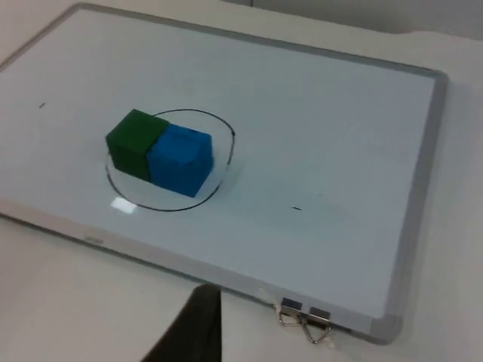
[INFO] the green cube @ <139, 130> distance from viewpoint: 479 mm
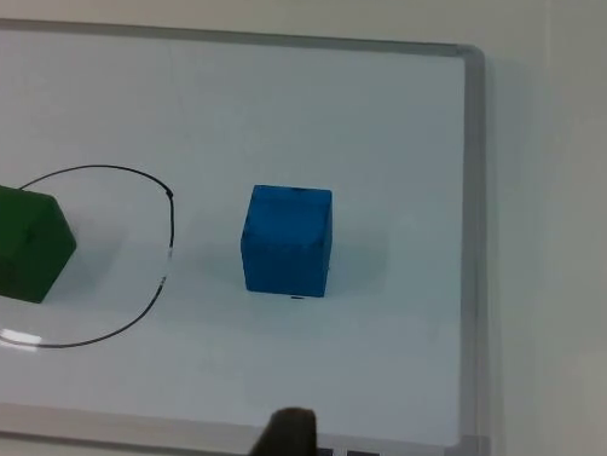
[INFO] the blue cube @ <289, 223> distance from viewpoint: 436 mm
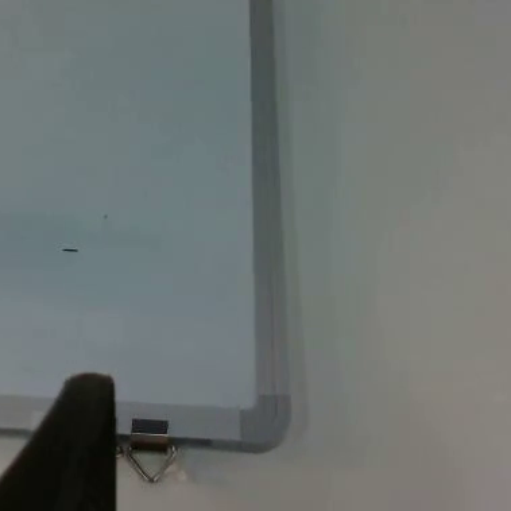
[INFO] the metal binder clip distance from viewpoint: 393 mm
